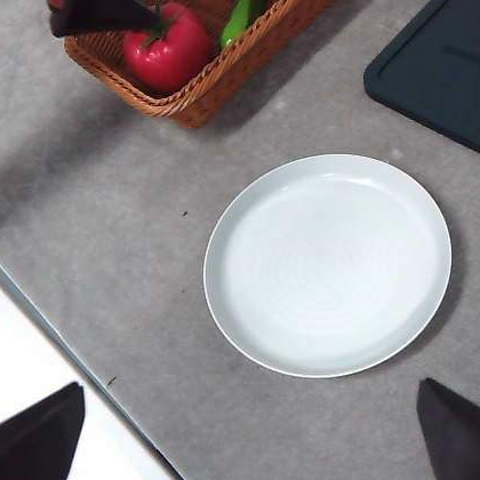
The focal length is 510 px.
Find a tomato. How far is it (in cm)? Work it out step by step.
Location: (168, 52)
Edges: (133, 75), (202, 23)
Size in the image = √((202 - 133)² + (75 - 23)²) = 86 px
Actual size ≈ 8.3 cm
Distance = focal length × actual size / size in the image = 510 × 8.3 / 86 = 49.2 cm
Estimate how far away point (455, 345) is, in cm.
35.0
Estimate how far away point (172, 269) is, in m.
0.443
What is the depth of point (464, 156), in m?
0.407
